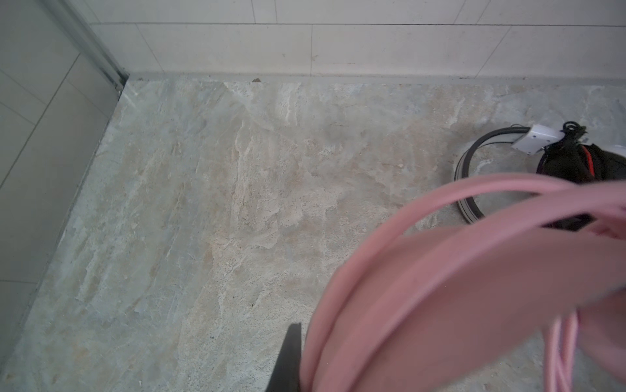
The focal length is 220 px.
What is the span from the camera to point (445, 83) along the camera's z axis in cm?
41.3

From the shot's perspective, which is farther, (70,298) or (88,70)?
(88,70)

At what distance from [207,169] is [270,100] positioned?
167 mm

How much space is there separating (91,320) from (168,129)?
28.6cm

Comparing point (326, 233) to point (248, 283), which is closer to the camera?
point (248, 283)

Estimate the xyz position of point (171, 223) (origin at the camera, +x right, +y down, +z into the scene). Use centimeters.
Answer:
(-19.4, 2.1, 32.5)

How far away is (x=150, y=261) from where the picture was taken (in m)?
0.306

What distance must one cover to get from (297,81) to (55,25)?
405 mm

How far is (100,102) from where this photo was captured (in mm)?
441

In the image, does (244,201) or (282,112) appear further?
(282,112)

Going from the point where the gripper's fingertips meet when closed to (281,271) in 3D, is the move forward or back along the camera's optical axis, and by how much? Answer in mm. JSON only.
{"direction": "forward", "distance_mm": 204}

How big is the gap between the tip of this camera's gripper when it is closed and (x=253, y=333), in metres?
0.211

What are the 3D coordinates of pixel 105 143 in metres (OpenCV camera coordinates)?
(-0.340, -0.105, 0.379)

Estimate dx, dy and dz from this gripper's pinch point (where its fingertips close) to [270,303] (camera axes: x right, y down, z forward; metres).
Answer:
(-0.041, 0.065, 0.191)

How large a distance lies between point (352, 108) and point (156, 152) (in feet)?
1.143

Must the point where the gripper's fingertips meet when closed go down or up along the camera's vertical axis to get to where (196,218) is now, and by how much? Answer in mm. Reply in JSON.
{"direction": "up", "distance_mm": 37}

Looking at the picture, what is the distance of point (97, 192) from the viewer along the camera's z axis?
1.131 ft

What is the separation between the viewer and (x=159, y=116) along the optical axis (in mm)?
397

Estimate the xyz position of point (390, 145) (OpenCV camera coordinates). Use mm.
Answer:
(147, -98, 367)

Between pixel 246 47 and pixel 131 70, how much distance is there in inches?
10.11

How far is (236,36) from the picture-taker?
0.394m

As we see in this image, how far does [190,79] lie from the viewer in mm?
430

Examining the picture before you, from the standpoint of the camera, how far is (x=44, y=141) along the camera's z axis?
35.1 centimetres

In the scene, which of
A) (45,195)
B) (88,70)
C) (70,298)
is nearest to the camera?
(70,298)

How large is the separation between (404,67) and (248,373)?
54.4cm

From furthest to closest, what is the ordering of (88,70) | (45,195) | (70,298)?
(88,70) → (45,195) → (70,298)

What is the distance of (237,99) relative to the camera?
40.9 centimetres
